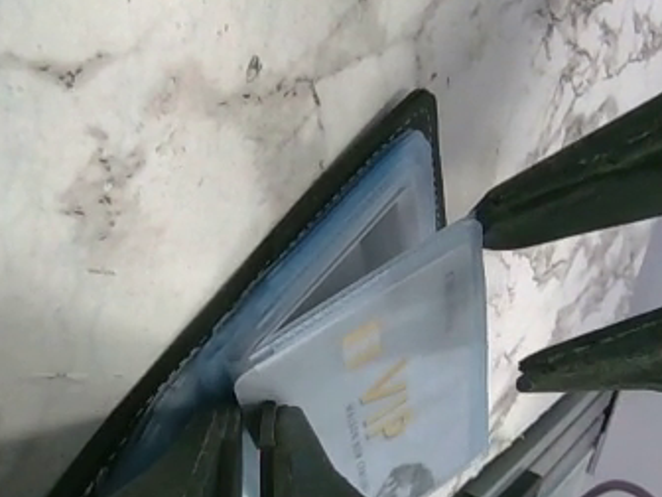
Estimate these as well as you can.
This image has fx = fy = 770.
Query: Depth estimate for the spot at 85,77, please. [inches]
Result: ~4.1 inches
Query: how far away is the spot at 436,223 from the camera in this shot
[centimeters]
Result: ~19.8 centimeters
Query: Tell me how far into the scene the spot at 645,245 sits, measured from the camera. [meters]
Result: ~0.573 meters
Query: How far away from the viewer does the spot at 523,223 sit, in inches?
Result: ~6.1 inches
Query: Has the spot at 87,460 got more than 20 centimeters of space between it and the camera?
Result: no
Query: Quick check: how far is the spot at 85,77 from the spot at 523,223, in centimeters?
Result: ~8.9 centimeters
